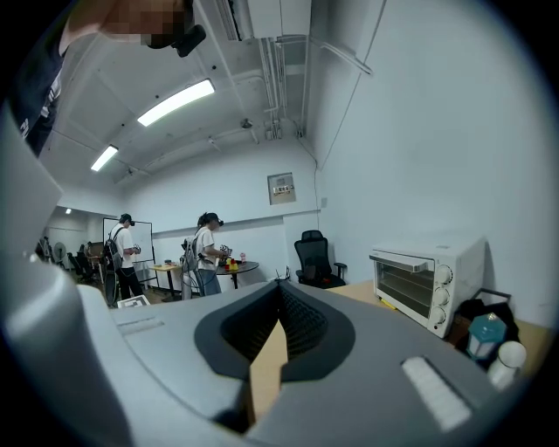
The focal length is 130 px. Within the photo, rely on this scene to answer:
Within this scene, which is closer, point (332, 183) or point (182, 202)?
point (332, 183)

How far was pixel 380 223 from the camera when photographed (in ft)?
2.692

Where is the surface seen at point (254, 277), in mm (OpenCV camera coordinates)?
(-442, 970, 2124)

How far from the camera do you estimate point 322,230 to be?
209.1cm

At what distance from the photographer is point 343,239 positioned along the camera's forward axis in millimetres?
1523

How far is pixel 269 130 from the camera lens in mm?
2092

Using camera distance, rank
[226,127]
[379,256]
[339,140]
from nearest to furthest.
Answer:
1. [379,256]
2. [339,140]
3. [226,127]

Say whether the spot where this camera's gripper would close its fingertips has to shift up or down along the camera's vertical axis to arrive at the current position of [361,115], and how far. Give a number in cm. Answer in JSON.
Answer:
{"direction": "up", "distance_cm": 82.9}

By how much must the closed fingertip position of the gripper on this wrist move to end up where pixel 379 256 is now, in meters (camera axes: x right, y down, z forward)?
(0.401, 0.091, 0.340)

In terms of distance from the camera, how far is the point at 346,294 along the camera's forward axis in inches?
24.64

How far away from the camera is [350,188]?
1.189 m

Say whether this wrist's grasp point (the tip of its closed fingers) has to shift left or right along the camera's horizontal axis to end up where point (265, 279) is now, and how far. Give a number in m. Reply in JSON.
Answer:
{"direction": "left", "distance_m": 0.254}

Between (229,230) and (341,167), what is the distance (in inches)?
77.76

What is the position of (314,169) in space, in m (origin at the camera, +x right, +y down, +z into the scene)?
(0.577, -0.873, 2.172)

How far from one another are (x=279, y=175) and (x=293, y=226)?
915 mm

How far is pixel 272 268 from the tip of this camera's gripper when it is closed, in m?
2.153

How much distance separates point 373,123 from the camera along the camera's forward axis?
0.651m

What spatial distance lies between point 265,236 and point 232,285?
107.0 centimetres

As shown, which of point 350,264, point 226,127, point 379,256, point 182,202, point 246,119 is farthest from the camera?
point 182,202

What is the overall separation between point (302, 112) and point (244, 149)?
1238mm

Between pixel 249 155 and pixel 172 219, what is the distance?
206.1cm

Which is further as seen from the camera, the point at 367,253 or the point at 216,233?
the point at 216,233

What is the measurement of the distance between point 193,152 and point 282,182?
1996mm

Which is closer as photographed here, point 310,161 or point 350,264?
point 350,264

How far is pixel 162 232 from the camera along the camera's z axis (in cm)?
237.5

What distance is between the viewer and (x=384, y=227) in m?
0.777

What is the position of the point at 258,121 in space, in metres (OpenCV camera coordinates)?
(-0.362, -1.650, 1.904)
